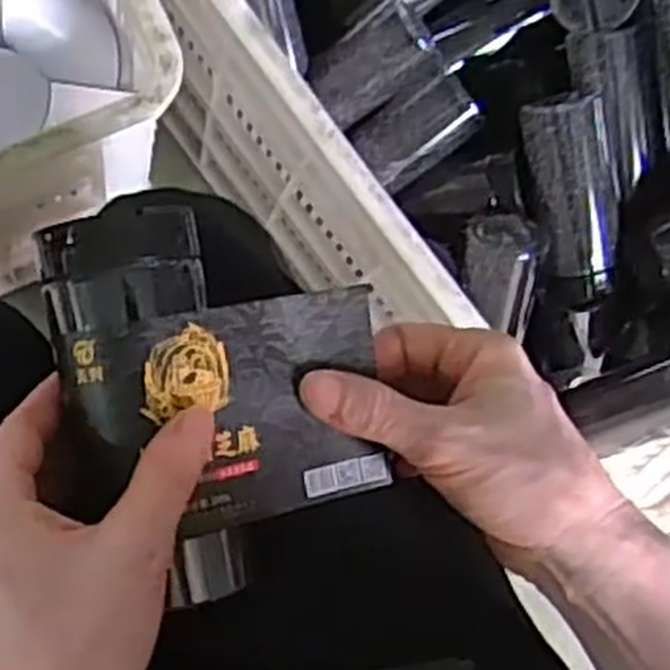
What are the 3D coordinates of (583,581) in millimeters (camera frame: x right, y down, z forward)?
(93, 94, 383)

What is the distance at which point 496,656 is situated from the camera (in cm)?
41.7

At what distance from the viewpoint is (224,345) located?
386 millimetres

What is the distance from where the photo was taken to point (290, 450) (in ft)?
1.32

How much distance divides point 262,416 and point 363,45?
1.594 ft

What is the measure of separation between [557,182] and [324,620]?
15.61 inches

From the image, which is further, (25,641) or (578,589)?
(578,589)

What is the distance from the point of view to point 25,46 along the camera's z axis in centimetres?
70.7

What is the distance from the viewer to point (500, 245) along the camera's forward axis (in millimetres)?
792

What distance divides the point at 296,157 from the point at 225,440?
1.289 ft

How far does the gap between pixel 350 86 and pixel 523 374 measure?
457mm

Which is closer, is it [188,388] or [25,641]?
[25,641]

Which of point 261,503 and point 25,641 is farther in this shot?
point 261,503

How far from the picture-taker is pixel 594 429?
2.671ft

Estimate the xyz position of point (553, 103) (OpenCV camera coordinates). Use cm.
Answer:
(16.2, -17.3, 79.2)

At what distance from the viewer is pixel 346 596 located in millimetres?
582

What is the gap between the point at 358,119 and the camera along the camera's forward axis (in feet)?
2.67

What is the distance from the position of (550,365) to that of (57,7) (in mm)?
519

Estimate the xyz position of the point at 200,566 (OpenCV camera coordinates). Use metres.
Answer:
(-0.054, 0.094, 0.393)

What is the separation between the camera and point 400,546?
1.895 feet

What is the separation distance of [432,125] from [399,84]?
0.139 feet
